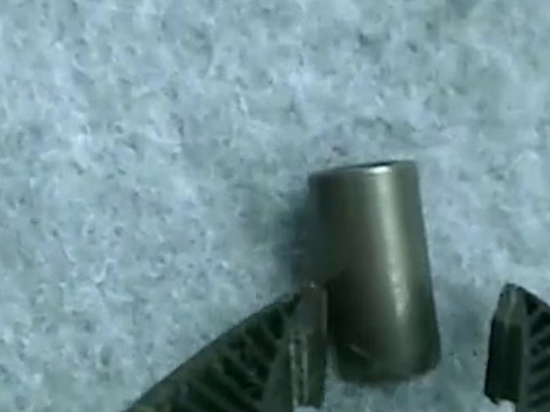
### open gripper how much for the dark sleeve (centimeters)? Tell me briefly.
About 1.7cm, judging by the image.

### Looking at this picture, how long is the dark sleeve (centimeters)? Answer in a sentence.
That's around 3.4cm.

